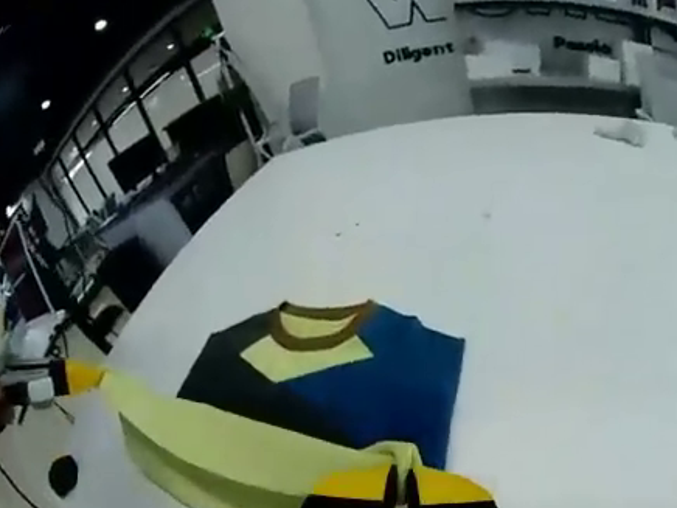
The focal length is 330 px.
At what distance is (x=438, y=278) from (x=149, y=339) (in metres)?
0.497

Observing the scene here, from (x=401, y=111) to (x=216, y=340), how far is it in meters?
2.470

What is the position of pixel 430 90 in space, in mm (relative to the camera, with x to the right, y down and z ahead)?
(650, -1305, 2273)

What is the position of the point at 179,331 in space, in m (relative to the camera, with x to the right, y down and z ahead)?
(-0.267, 0.114, 0.486)

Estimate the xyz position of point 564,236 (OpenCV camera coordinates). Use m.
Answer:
(0.280, -0.033, 0.344)

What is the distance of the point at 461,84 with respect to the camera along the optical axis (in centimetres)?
216.4

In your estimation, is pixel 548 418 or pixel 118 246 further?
pixel 118 246

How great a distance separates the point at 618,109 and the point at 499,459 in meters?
2.695

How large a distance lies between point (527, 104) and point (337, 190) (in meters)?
2.095

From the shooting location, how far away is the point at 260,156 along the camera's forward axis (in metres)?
2.584

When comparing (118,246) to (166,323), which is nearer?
(166,323)

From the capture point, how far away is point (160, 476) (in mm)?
251

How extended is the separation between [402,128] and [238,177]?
186.9 centimetres

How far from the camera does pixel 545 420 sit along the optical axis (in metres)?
0.192

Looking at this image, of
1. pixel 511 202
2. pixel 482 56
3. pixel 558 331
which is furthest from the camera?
pixel 482 56

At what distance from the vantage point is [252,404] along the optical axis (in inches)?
12.16

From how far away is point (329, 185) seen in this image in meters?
0.714

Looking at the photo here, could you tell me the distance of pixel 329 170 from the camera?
0.800 meters

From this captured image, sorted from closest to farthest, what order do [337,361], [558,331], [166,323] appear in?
[558,331]
[337,361]
[166,323]

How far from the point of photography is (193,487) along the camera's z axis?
228 mm

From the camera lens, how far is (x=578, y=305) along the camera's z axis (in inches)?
10.28

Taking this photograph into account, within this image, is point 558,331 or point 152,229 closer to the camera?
point 558,331

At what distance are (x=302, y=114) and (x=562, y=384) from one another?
7.432ft
